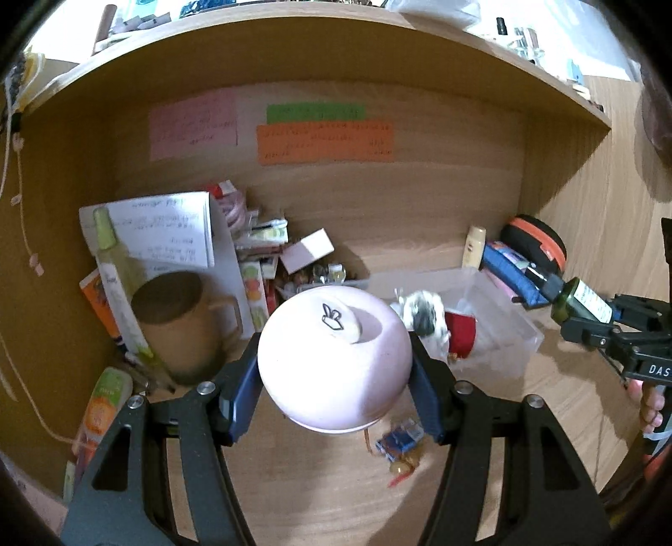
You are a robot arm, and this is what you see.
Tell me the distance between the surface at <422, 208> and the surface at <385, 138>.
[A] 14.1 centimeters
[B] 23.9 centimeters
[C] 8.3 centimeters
[A]

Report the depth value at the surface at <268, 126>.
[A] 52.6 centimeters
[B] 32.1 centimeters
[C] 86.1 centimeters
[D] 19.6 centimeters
[B]

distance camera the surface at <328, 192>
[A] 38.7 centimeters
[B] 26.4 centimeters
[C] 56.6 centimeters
[A]

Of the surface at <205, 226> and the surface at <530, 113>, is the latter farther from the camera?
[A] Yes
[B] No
[A]

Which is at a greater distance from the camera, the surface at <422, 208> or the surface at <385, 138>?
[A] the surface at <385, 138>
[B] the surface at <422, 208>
[B]

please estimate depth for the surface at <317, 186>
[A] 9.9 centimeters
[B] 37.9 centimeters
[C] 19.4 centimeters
[B]

